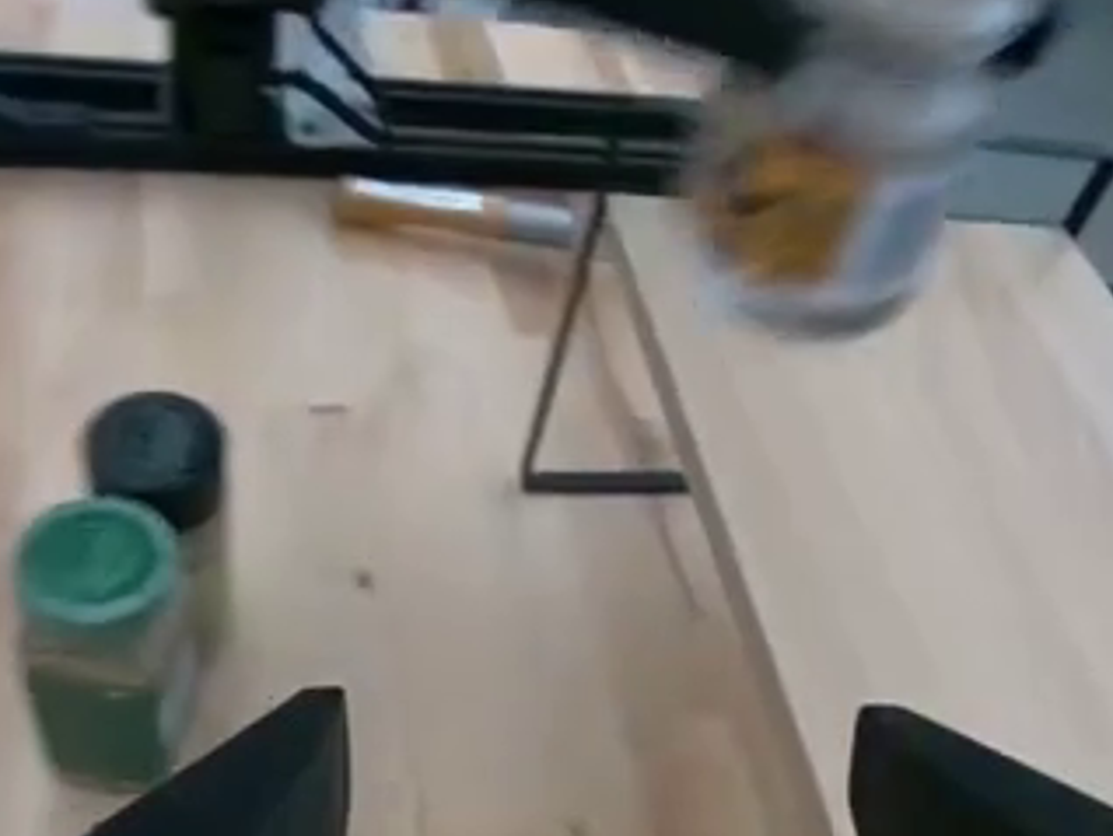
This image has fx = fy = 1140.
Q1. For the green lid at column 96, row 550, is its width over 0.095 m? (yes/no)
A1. no

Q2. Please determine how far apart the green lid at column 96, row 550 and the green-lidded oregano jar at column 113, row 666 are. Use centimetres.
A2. roughly 3.3 cm

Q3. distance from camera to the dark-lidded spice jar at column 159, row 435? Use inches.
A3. roughly 13.8 in

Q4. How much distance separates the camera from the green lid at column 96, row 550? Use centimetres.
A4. roughly 32.0 cm

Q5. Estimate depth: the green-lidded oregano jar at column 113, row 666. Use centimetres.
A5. roughly 32.1 cm

